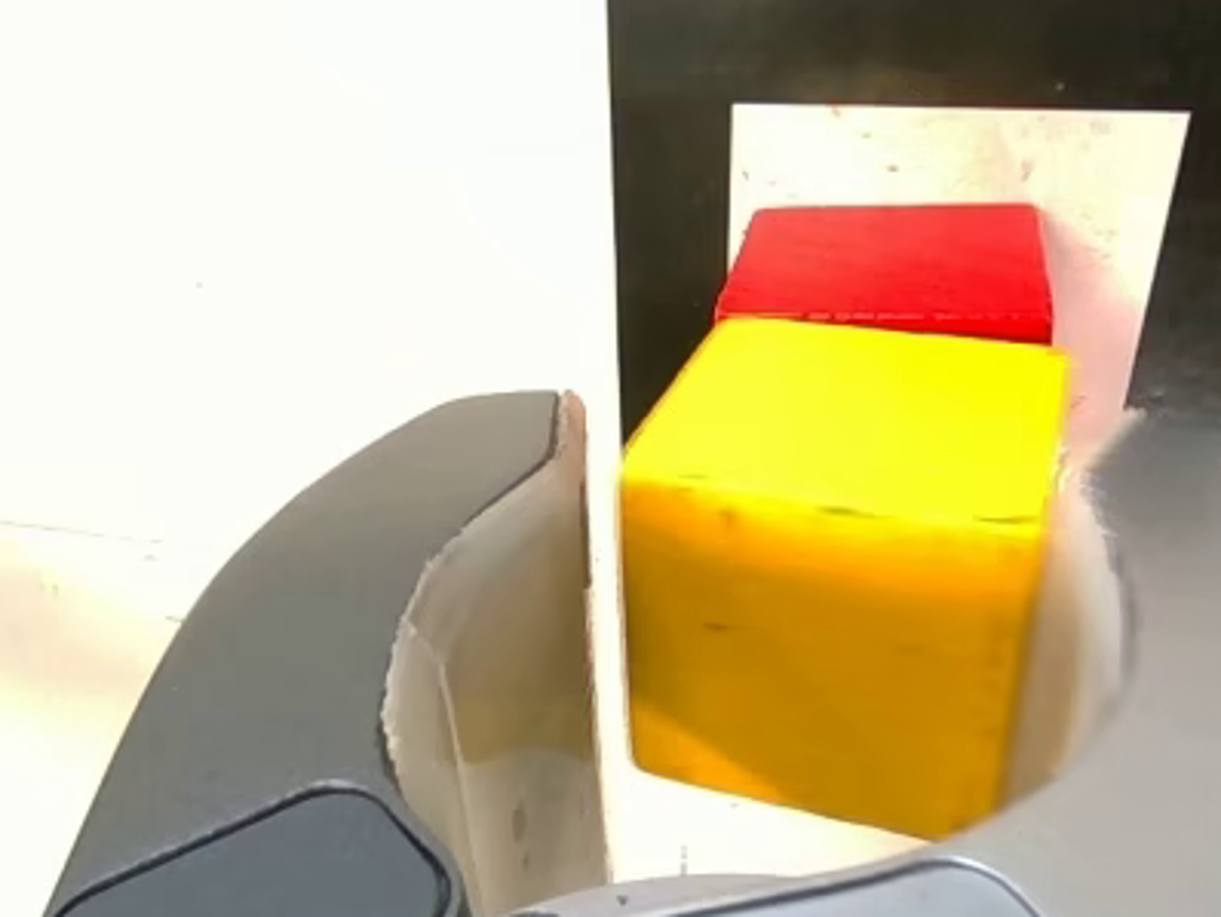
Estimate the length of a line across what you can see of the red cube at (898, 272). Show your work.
True size ≈ 4.0 cm
Opposite edges: (731, 272), (1047, 272)
Size in the image = 1047 - 731 = 316 px
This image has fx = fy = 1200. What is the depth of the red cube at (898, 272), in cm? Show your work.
Distance from the camera = focal length · true size / size in the image = 1200 · 4.0 / 316 = 15.2 cm
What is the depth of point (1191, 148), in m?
0.16
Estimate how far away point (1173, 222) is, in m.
0.17
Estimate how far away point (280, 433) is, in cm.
22.7
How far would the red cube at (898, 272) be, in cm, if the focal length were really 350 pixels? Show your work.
Distance from the camera = focal length · true size / size in the image = 350 · 4.0 / 316 = 4.4 cm
